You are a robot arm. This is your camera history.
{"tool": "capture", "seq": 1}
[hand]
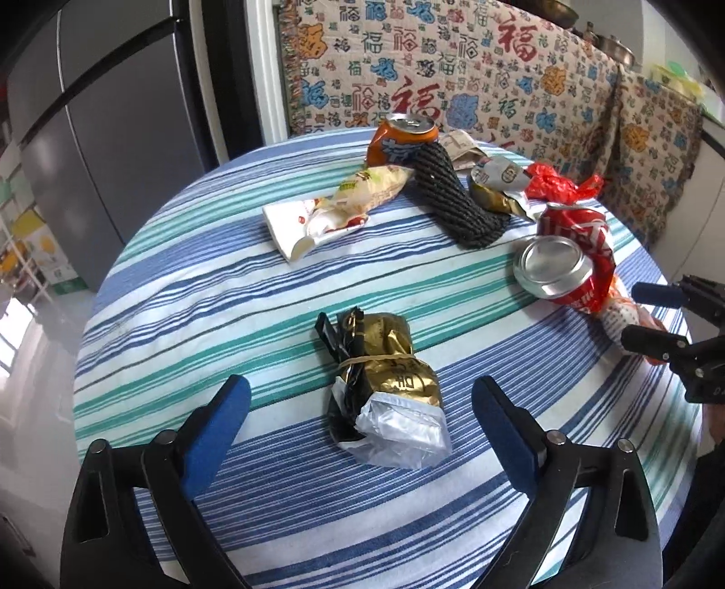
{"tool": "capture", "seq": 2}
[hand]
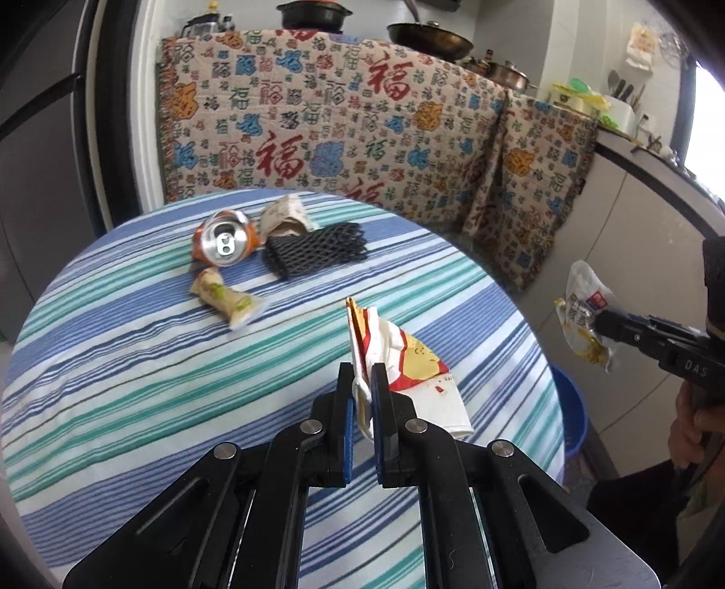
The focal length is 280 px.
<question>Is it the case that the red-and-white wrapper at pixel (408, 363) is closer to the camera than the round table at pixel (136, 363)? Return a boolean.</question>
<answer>True</answer>
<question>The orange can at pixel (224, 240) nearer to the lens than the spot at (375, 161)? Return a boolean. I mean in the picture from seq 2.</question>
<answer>True</answer>
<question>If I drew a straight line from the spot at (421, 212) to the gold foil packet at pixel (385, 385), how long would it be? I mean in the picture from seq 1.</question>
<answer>Around 0.180 metres.</answer>
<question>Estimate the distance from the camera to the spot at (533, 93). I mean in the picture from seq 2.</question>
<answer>It's 0.663 metres away.</answer>
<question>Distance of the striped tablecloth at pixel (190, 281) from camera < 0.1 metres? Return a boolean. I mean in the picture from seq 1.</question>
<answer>False</answer>
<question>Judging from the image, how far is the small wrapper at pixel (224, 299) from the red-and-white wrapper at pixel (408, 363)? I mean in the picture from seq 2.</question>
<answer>0.175 metres</answer>
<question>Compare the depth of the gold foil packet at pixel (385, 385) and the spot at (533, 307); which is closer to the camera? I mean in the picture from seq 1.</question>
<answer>It looks like the gold foil packet at pixel (385, 385) is nearer.</answer>
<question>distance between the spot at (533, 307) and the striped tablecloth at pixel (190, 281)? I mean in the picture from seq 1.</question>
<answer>Straight line: 0.255 metres.</answer>
